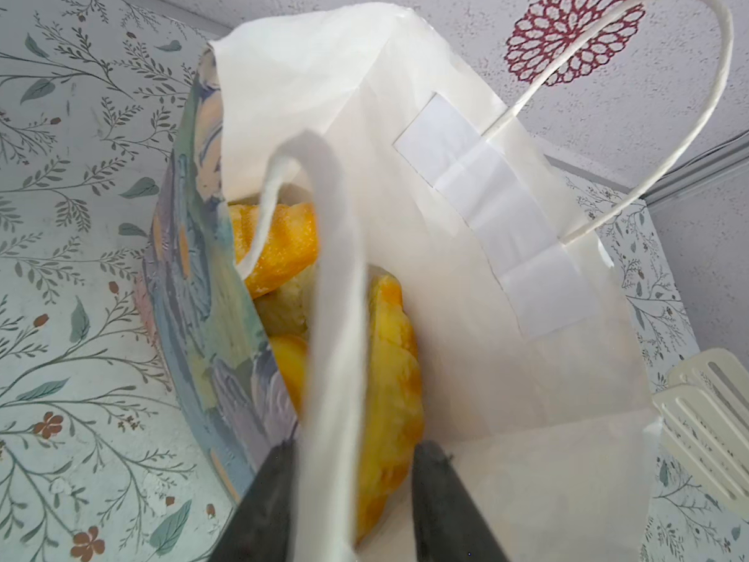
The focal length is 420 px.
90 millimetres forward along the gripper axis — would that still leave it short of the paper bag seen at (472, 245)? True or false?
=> true
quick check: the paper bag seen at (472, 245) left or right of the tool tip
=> right
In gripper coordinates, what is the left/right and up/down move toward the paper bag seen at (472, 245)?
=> right 70 millimetres, then down 30 millimetres
